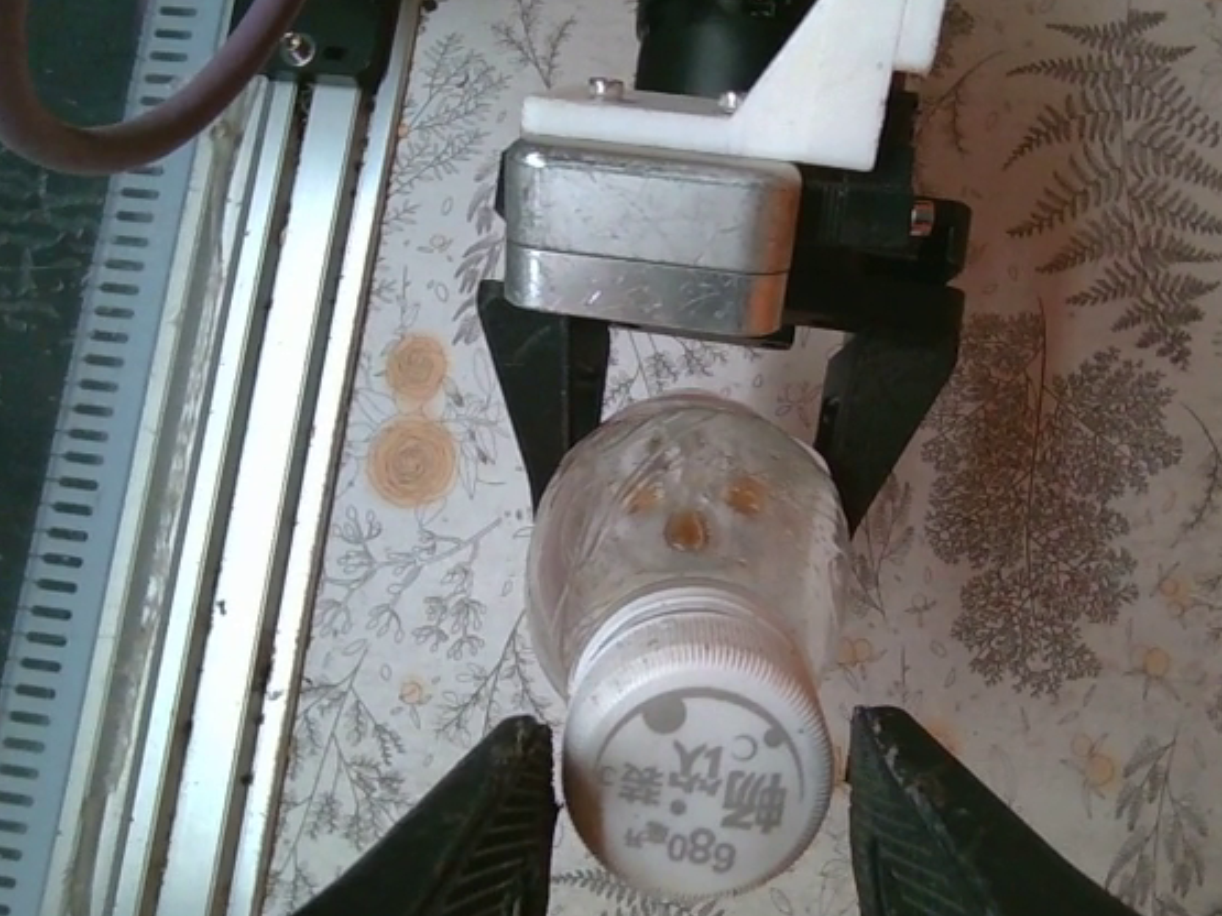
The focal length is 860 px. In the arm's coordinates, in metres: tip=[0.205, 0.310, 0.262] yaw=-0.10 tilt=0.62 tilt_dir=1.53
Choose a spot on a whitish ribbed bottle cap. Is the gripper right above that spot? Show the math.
Whitish ribbed bottle cap: at (690, 776)
Going straight down, the gripper lands at: (701, 750)
Gap right in the picture ~ -0.002 m
Gap up in the picture ~ -0.001 m
Picture right, in the arm's axes = (cos(yaw), sin(yaw)) = (cos(-0.10), sin(-0.10)) = (0.995, -0.100)
Picture up, in the arm's axes = (-sin(yaw), cos(yaw)) = (0.100, 0.995)
Move = gap right * picture right + gap up * picture up = -0.002 * (0.995, -0.100) + (-0.001) * (0.100, 0.995) = (-0.002, -0.001) m
Target = tip + move = (0.205, 0.310) + (-0.002, -0.001) = (0.203, 0.309) m
Distance to move = sqrt((-0.002)**2 + (-0.001)**2) = 0.002 m
Lined up (within 0.02 m)? 0.002 < 0.02, so yes
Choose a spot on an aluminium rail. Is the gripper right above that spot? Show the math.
Aluminium rail: at (232, 368)
Going straight down, the gripper lands at: (701, 750)
Gap right in the picture ~ -0.212 m
Gap up in the picture ~ 0.116 m
Picture right, in the arm's axes = (cos(yaw), sin(yaw)) = (cos(-0.10), sin(-0.10)) = (0.995, -0.100)
Picture up, in the arm's axes = (-sin(yaw), cos(yaw)) = (0.100, 0.995)
Move = gap right * picture right + gap up * picture up = -0.212 * (0.995, -0.100) + 0.116 * (0.100, 0.995) = (-0.199, 0.137) m
Target = tip + move = (0.205, 0.310) + (-0.199, 0.137) = (0.006, 0.447) m
Distance to move = sqrt((-0.199)**2 + 0.137**2) = 0.242 m
Lined up (within 0.02 m)? 0.242 >= 0.02, so no
